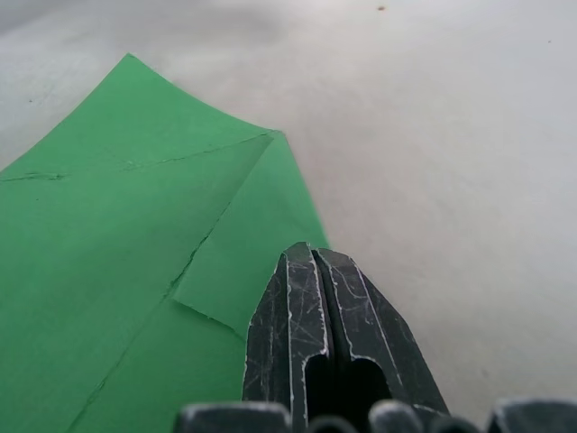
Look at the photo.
> Along the viewing direction, how far away is the surface at column 287, row 77?
0.158 m
> From where this photo was taken, how far away is the surface at column 203, row 330?
0.094 m
> Is the surface at column 81, row 220 less than 0.066 m from the camera?
no
> quick q: the surface at column 255, row 214 under 0.058 m from the cam?
no
> So how far away from us is the surface at column 160, row 189 in this picture?
0.124 m
> How long would a straight line from the surface at column 160, row 189 to the surface at column 411, row 121 be?
0.096 m
> The surface at column 18, row 198: more than 0.3 m from the lens or not?
no
> Depth of the surface at column 411, row 121 from the viewer?
0.134 m
